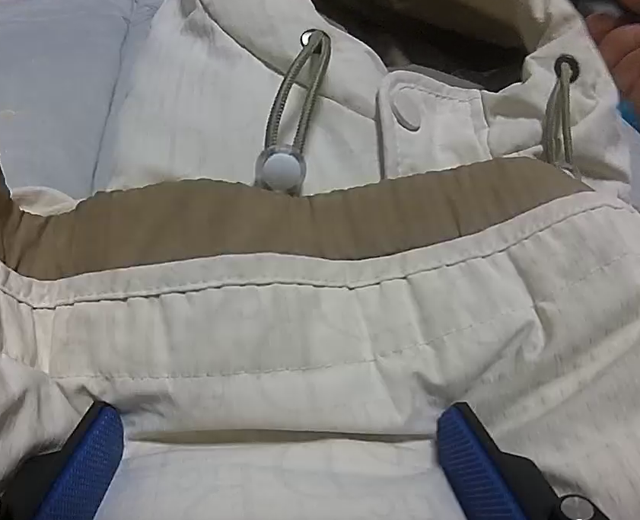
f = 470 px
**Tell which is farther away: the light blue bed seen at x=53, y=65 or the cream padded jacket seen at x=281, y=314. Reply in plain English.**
From the camera's viewpoint, the farther of the light blue bed seen at x=53, y=65 and the cream padded jacket seen at x=281, y=314 is the light blue bed.

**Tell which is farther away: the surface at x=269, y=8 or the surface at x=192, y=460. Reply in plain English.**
From the camera's viewpoint, the farther of the surface at x=269, y=8 and the surface at x=192, y=460 is the surface at x=269, y=8.

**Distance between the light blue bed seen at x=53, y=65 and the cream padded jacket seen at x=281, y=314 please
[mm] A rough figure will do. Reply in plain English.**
The distance of the light blue bed seen at x=53, y=65 from the cream padded jacket seen at x=281, y=314 is about 340 mm.

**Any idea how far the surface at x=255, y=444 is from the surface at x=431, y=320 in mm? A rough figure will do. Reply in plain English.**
Taking depth into account, the surface at x=255, y=444 and the surface at x=431, y=320 are 51 mm apart.

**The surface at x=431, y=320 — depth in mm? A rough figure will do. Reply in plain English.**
In this image, the depth of the surface at x=431, y=320 is roughly 109 mm.

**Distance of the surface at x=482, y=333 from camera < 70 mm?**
No

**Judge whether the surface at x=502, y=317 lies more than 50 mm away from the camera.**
Yes

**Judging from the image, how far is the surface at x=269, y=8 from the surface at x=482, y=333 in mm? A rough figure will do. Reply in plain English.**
In the real scene, the surface at x=269, y=8 and the surface at x=482, y=333 are separated by 161 mm, point to point.

